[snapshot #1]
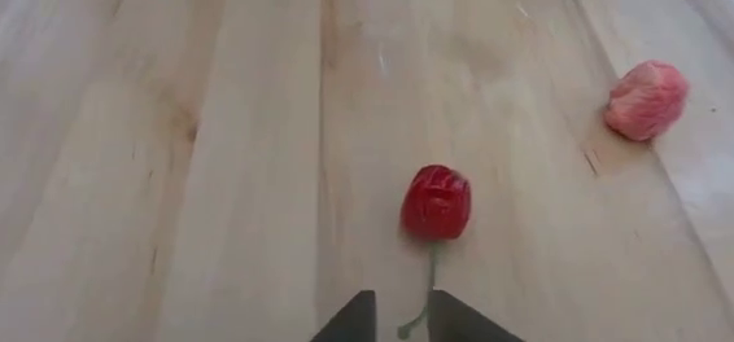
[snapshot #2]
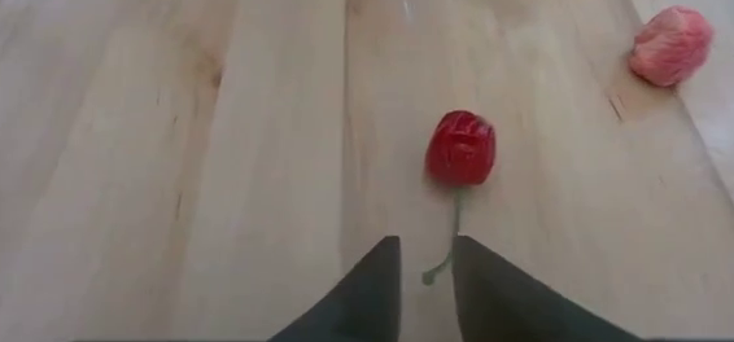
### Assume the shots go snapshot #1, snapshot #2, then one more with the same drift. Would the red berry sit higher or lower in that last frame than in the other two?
Higher.

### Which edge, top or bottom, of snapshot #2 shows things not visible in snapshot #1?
Bottom.

